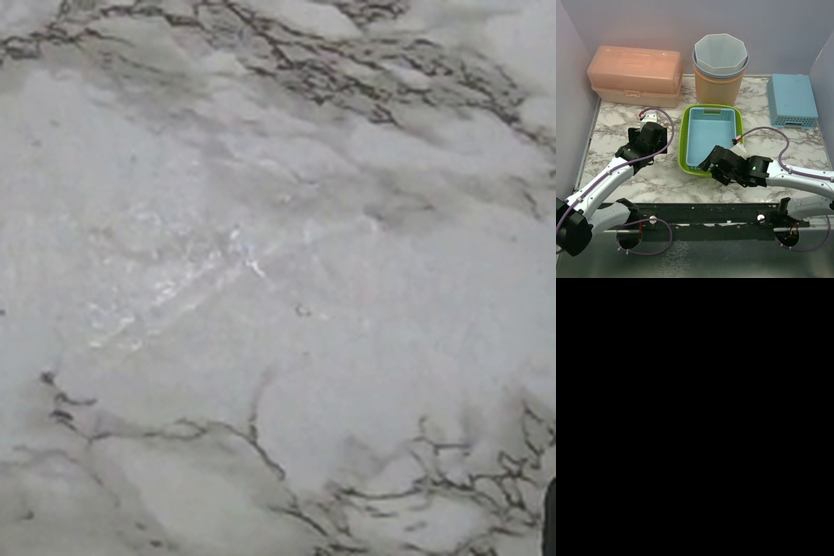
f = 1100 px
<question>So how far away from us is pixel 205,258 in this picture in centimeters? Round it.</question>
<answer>27 centimetres.</answer>
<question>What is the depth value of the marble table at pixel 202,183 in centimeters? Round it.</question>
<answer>27 centimetres.</answer>
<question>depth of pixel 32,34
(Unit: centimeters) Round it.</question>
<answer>28 centimetres.</answer>
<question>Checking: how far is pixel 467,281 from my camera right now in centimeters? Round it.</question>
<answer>27 centimetres.</answer>
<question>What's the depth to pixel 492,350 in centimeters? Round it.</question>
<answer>26 centimetres.</answer>
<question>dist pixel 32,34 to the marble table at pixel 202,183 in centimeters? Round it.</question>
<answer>6 centimetres.</answer>
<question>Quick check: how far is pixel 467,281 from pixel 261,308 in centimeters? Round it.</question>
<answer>5 centimetres.</answer>
